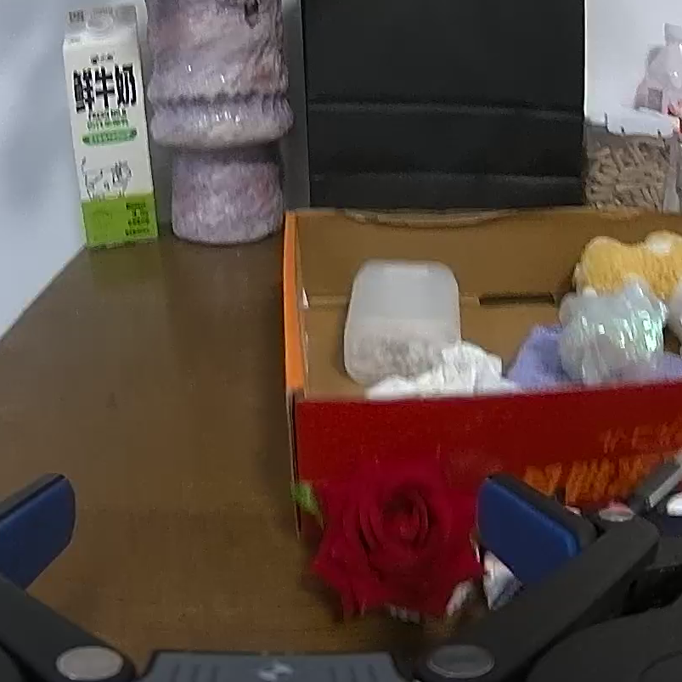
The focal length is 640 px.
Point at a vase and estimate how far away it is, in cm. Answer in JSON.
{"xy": [216, 111], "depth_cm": 53.0}
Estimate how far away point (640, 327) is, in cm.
28.9
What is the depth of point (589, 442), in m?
0.220
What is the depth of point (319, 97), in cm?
53.4
